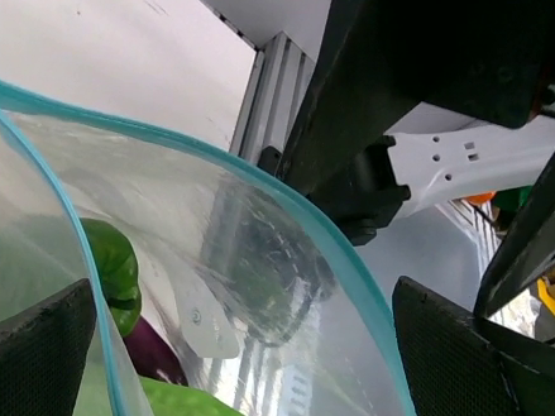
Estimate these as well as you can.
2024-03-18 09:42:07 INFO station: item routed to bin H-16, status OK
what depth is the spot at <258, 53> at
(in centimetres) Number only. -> 64
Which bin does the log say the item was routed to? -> Bin H-16
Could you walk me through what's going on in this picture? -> A wrist camera looks down into a clear plastic bag with a teal edge, with vegetables inside, including something glossy and green and something dark purple. Black gripper parts come in from the sides, and behind them are a pale surface, metal rails and part of a white and black machine. Some colourful items are partly visible at the far right.
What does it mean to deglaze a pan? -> Loosening browned bits with liquid
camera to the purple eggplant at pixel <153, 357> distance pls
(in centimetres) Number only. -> 31
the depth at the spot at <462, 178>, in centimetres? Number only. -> 40
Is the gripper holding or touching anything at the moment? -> The clear, teal-edged plastic appears to be between the gripper's dark fingers, though it's hard to tell whether they are gripping it.
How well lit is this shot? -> Bright overall, with dark gripper parts
